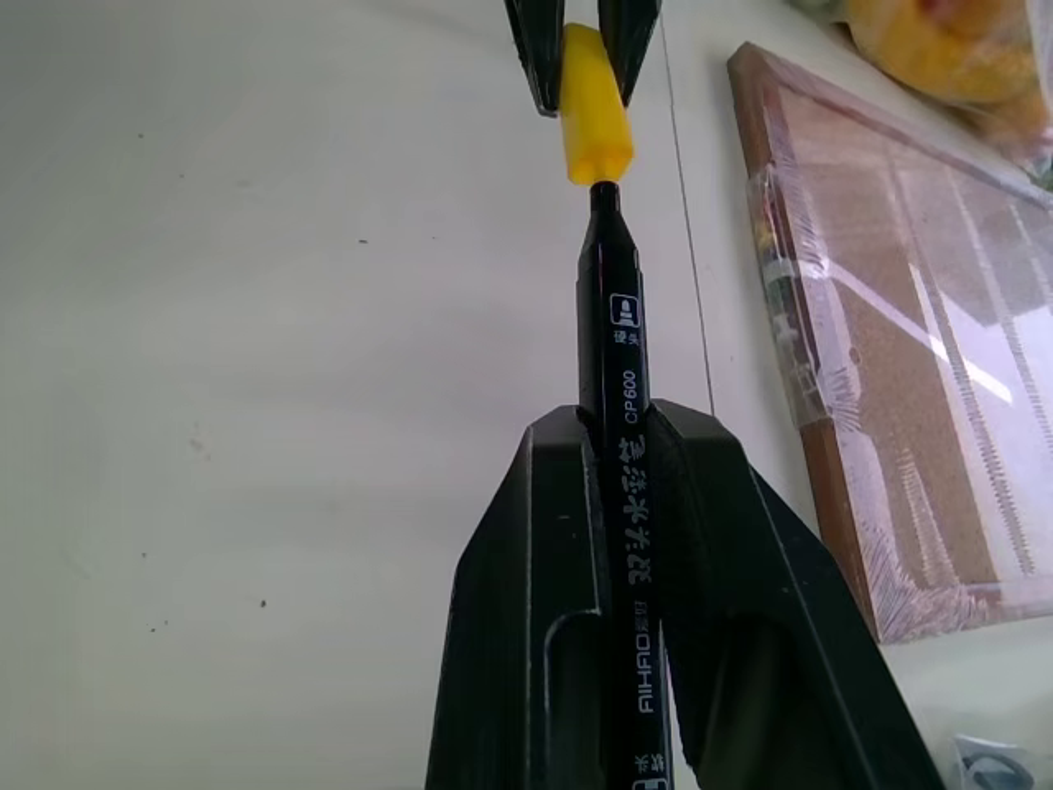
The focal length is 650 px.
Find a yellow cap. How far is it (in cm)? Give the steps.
Pixel: (598, 139)
Endpoints: (560, 107), (618, 99)
Apparent size = sqrt((618 - 560)^2 + (107 - 99)^2) = 59 px
True size: about 1.1 cm
Distance from the camera = focal length * true size / apparent size = 650 * 1.1 / 59 = 12.1 cm
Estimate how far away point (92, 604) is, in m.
0.143
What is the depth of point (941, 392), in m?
0.330
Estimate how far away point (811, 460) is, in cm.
28.0
